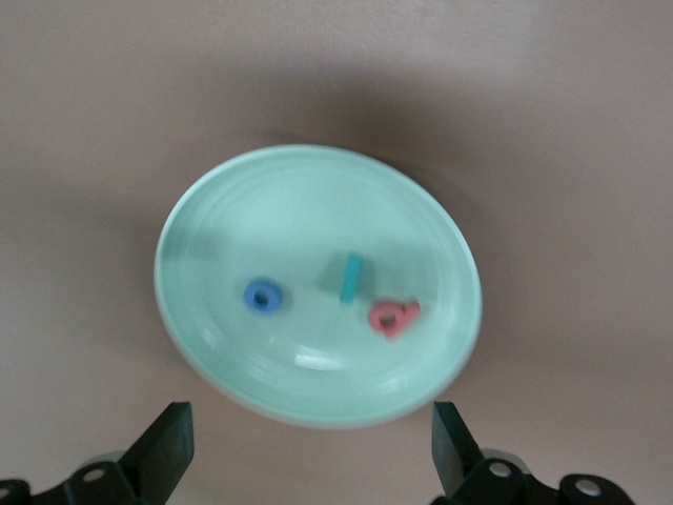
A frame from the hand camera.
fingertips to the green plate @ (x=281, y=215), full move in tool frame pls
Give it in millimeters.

25 millimetres to the left, 80 millimetres up, 89 millimetres forward

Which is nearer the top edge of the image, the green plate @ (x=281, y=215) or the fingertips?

the green plate @ (x=281, y=215)

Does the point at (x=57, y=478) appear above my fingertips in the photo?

no

